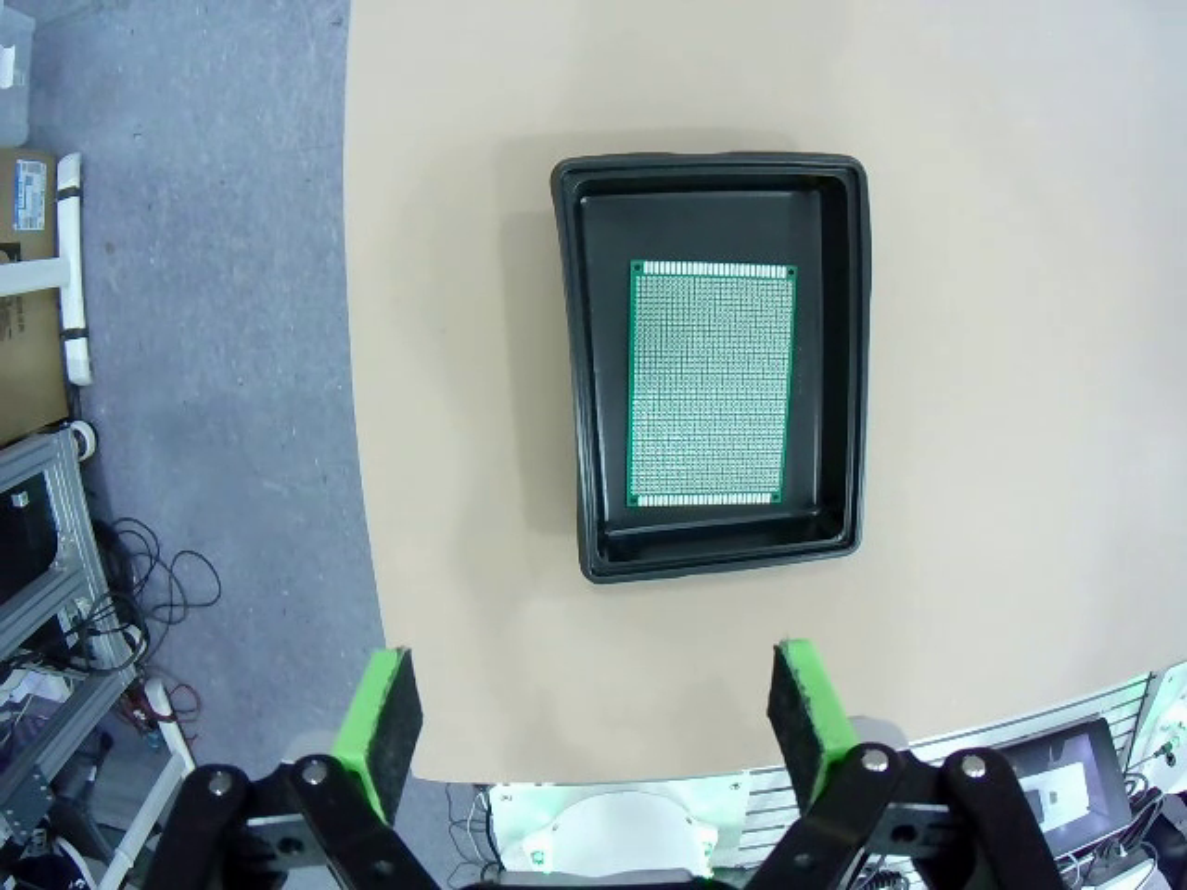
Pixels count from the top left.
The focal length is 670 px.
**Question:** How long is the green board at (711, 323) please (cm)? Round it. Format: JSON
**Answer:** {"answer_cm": 12}

